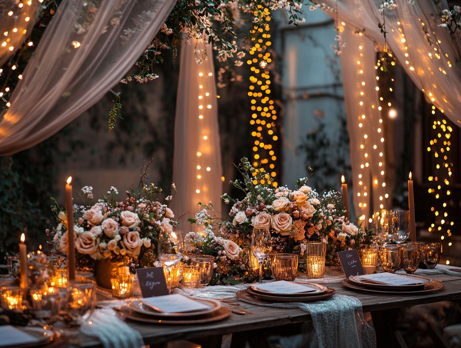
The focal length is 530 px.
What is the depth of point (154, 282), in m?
1.73
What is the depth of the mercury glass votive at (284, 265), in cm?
198.9
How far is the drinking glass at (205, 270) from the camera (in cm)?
194.7
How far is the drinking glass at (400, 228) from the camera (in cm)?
243.2
